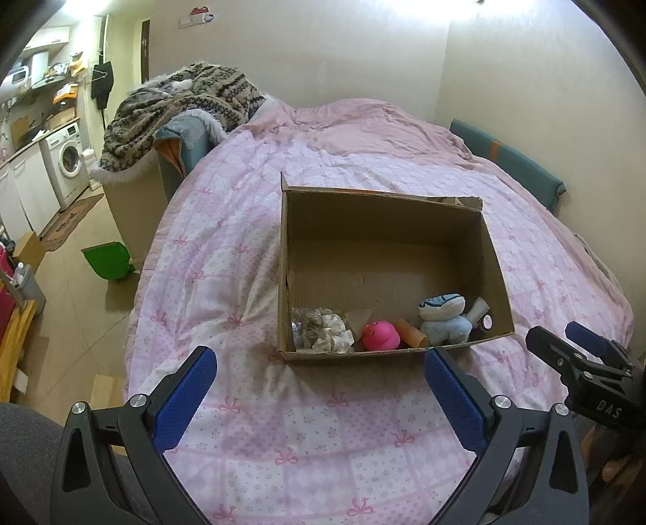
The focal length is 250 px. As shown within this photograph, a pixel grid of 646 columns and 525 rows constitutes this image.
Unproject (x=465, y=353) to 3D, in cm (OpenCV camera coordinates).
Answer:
(21.1, 11.4, 30.5)

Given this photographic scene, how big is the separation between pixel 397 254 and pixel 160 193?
69.2cm

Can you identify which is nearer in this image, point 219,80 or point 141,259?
point 219,80

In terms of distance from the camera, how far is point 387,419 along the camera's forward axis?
0.241m

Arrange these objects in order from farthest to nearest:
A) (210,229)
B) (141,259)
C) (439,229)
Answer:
(141,259) → (210,229) → (439,229)

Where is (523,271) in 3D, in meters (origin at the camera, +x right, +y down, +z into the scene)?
(0.475, -0.009, 0.441)

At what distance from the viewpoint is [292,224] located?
334 millimetres

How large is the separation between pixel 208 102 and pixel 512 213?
1053 mm

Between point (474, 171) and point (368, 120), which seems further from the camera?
point (368, 120)

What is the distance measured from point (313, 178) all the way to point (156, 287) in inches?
19.57

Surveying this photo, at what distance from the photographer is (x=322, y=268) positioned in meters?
0.355

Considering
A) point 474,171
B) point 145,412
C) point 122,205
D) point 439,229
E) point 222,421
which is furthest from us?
point 474,171

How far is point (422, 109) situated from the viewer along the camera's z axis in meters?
1.504

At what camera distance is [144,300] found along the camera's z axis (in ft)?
0.963

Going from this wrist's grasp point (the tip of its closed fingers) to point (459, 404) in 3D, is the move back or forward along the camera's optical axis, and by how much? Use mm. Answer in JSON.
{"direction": "back", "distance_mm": 59}

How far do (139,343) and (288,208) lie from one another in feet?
0.894

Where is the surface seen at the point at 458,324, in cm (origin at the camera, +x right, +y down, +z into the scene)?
(16.5, 5.9, 26.0)

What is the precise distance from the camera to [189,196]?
16.36 inches

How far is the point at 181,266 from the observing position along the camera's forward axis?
0.342 meters

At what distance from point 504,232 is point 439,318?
1.701ft

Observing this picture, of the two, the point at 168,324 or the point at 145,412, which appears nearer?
the point at 145,412

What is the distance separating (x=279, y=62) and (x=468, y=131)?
4.254ft

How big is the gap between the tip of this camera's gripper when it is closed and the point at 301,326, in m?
0.187

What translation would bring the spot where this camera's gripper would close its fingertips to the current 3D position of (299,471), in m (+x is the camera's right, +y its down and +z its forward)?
(-0.021, 0.161, 0.061)

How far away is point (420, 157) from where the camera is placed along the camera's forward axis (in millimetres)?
1026

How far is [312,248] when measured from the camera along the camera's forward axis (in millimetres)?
367

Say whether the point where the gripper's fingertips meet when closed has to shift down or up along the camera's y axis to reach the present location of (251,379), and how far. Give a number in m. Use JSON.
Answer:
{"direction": "down", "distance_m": 0.085}
